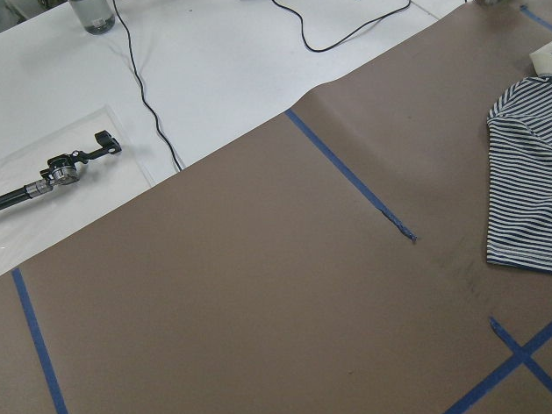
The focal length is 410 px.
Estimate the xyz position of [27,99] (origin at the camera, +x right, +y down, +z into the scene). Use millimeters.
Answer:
(-485, -210, 797)

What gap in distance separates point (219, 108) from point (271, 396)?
50.5cm

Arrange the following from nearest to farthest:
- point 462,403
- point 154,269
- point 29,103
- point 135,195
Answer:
point 462,403, point 154,269, point 135,195, point 29,103

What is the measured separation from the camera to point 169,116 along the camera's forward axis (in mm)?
738

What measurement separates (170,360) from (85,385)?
0.299ft

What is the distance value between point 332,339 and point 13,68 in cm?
85.5

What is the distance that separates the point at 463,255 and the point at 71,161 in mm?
588

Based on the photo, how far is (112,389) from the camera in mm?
416

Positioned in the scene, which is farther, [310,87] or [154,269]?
[310,87]

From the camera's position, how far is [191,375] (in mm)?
414

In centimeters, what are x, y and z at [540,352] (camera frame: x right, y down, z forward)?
(25.3, 13.9, 38.8)

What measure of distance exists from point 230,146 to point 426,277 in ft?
0.974

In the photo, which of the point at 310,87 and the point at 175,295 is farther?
the point at 310,87

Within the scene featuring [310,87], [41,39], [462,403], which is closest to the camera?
[462,403]

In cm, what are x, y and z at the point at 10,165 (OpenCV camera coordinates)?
(-46.7, -7.3, 71.5)

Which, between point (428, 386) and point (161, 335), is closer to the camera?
point (428, 386)

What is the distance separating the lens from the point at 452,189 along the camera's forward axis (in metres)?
0.486

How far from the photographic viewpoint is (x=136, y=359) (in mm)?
428

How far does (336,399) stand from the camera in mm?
388

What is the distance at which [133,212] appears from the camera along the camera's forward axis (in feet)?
1.702

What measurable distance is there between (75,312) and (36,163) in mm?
371

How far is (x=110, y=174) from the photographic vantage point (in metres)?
0.685

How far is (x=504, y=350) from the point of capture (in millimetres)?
392
